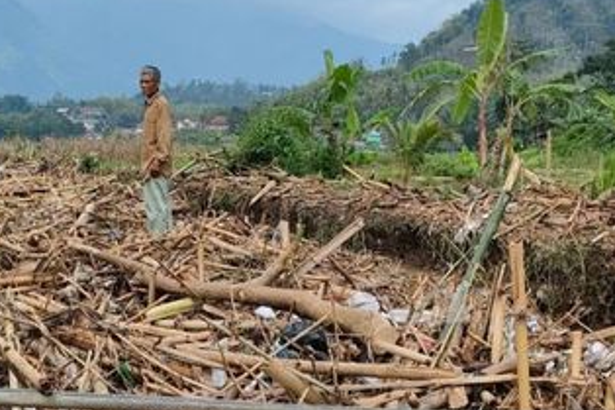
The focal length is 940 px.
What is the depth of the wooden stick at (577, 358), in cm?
484.6
